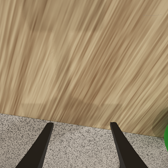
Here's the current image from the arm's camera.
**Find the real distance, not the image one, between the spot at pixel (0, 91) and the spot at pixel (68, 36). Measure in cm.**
10.4

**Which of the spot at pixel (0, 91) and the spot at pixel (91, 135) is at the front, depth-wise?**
spot at pixel (0, 91)

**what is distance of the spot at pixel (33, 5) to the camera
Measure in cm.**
11.2

